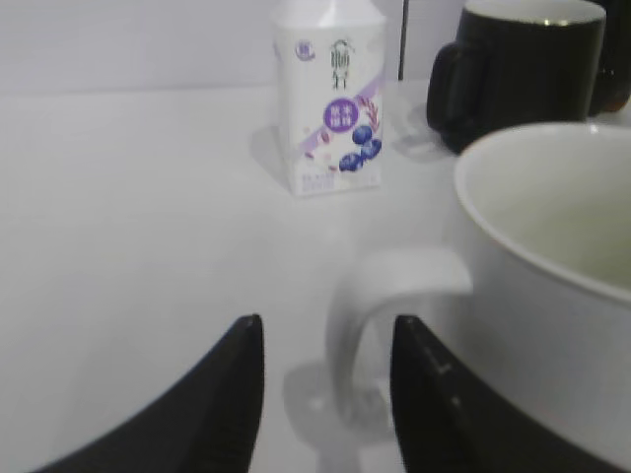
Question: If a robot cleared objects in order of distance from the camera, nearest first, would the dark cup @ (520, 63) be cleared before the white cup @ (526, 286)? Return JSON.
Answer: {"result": "no"}

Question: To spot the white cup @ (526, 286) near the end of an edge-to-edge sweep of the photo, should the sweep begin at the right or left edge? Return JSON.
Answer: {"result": "left"}

